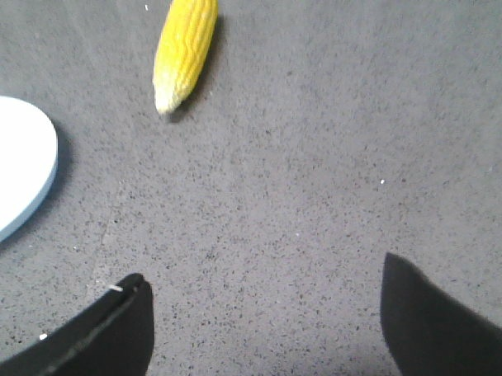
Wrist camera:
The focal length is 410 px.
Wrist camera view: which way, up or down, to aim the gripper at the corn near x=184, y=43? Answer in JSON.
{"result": "up"}
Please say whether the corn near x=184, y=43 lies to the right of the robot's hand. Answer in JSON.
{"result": false}
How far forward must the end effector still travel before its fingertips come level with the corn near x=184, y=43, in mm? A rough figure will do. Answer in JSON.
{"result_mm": 321}
